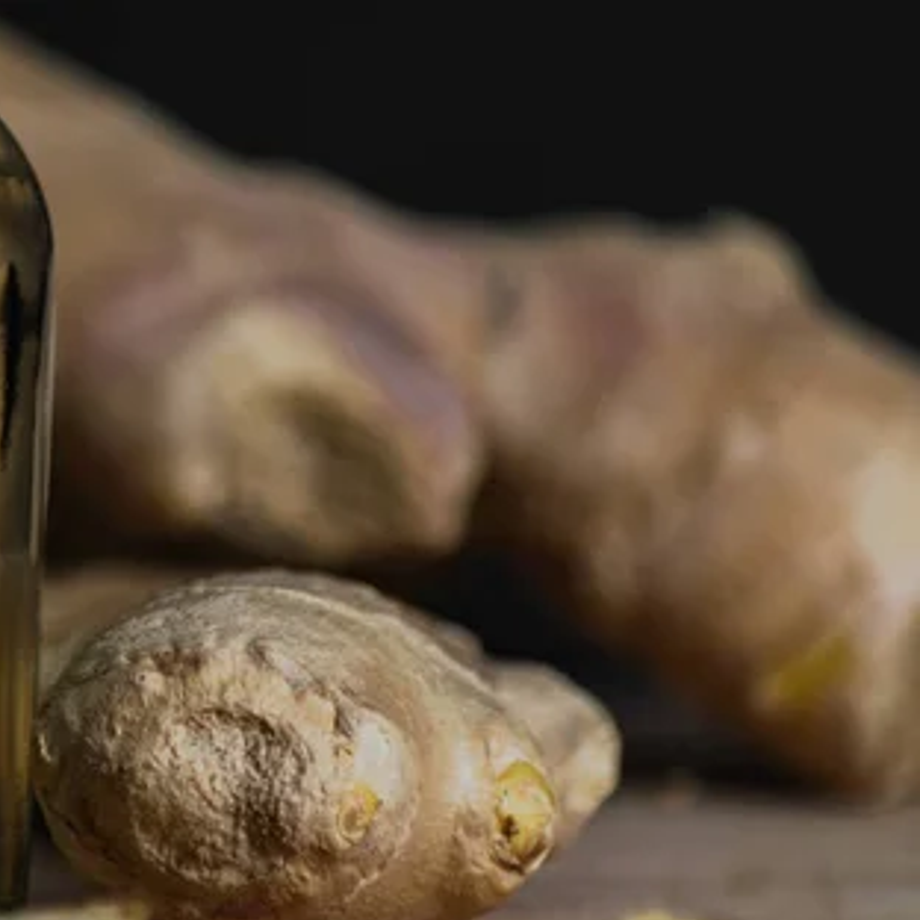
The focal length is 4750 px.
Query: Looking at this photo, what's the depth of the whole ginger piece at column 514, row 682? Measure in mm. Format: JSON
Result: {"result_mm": 425}
